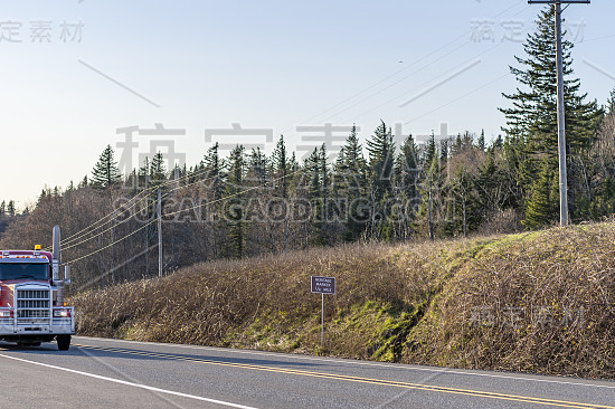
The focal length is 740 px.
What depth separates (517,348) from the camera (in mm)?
18632

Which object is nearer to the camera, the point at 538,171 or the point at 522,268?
the point at 522,268

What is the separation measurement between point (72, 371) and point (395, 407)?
860 centimetres

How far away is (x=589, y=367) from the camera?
16894 millimetres

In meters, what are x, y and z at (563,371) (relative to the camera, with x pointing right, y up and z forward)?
(5.86, -3.83, 17.37)

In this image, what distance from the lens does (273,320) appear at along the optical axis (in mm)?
29320

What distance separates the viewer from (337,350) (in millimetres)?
23982

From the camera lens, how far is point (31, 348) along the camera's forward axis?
26.3 meters

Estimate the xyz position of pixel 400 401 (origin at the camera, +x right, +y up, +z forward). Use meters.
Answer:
(1.45, -3.07, 11.68)

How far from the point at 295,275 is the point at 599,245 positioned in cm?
1378

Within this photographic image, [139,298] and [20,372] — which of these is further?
[139,298]

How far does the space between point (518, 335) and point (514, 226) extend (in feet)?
192

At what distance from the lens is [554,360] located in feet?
58.1

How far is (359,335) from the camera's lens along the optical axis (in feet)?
78.6

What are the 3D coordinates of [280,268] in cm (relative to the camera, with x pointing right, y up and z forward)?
(-120, -279, 3222)

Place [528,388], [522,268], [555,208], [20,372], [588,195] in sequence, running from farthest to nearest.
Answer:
[588,195], [555,208], [522,268], [20,372], [528,388]

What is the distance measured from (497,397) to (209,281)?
76.7ft

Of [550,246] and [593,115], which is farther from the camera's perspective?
[593,115]

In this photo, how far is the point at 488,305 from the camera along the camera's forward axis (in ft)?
66.4

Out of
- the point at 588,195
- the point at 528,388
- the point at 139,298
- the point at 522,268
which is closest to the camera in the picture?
the point at 528,388

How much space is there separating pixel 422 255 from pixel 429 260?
2.67 feet

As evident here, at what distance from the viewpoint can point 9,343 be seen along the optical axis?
2916 centimetres

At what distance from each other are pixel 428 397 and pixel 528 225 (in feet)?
197
